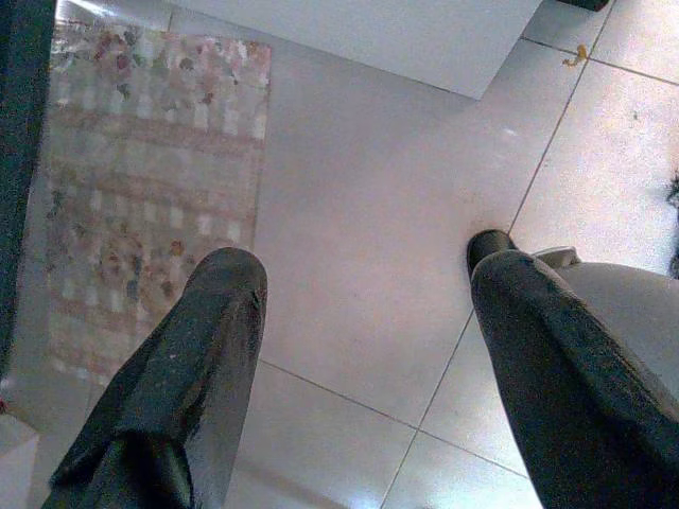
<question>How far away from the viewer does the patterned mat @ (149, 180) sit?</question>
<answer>27.7 inches.</answer>
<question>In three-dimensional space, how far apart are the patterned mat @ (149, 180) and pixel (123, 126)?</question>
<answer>3.8 inches.</answer>
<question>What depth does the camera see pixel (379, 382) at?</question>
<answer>26.2 inches.</answer>
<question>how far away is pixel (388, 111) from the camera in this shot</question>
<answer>23.3 inches.</answer>
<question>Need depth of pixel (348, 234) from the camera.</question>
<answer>25.1 inches.</answer>
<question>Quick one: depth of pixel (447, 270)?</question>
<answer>24.2 inches.</answer>
